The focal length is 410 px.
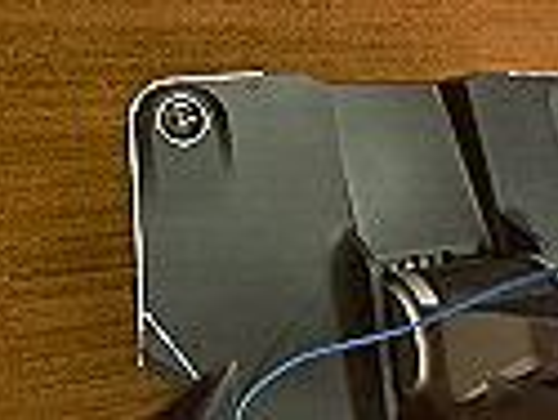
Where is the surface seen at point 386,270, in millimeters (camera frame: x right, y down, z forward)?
(106, 60, 398)

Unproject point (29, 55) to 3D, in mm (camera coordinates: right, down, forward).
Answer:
(-417, -258, 693)

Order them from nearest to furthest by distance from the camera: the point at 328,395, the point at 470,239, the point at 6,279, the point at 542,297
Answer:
the point at 542,297, the point at 328,395, the point at 470,239, the point at 6,279

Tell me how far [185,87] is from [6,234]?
1.345 feet

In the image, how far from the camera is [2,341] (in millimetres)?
639

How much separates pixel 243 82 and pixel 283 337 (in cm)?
28.2

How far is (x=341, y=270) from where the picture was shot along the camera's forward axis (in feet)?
1.42

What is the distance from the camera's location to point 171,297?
40.6 cm

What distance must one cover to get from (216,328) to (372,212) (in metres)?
0.22

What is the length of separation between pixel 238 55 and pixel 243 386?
0.59 m

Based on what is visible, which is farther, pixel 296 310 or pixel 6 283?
pixel 6 283

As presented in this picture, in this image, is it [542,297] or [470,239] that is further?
[470,239]

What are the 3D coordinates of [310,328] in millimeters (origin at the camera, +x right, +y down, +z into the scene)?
(32, 121, 414)

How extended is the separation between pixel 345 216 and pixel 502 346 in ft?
0.67

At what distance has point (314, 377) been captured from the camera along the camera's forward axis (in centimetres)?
40.2

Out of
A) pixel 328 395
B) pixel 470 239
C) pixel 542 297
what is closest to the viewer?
pixel 542 297

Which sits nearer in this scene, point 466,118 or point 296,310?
point 296,310

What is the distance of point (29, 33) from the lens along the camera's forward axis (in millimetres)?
693

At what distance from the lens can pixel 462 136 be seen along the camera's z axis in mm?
530

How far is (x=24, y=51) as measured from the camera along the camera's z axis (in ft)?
2.27

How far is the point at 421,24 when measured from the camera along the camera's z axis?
2.498ft

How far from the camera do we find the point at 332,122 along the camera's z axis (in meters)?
0.47

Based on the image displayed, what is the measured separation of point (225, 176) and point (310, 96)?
137 millimetres
